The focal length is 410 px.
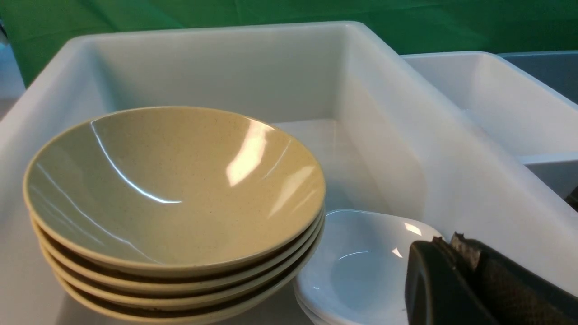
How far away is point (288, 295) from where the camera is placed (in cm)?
39.5

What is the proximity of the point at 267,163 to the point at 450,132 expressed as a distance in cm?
16.8

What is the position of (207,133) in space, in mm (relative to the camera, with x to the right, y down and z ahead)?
(-83, -34, 406)

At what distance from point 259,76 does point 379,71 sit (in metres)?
0.18

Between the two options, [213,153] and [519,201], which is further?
[213,153]

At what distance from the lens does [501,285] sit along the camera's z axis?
0.09 meters

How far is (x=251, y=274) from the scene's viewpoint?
0.837ft

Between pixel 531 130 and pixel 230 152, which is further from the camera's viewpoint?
pixel 531 130

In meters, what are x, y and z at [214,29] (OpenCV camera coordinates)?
(-0.106, -0.192, 0.568)

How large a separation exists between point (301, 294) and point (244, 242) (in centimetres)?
6.8

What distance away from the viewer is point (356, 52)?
0.58 m

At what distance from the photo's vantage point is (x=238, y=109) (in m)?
0.62

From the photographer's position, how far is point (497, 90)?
1.994 ft

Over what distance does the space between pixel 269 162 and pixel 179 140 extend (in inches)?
3.68

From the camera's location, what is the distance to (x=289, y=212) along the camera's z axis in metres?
0.34

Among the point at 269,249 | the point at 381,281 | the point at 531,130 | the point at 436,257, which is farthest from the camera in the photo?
the point at 531,130

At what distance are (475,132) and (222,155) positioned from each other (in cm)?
23.2

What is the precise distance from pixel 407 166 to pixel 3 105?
2.355ft

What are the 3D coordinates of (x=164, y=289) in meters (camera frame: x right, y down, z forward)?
(-0.074, 0.071, 0.238)

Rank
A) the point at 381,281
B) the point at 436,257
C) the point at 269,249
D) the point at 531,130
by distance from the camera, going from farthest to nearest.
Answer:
1. the point at 531,130
2. the point at 381,281
3. the point at 269,249
4. the point at 436,257

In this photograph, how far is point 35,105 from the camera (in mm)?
382

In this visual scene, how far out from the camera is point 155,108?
1.299 ft
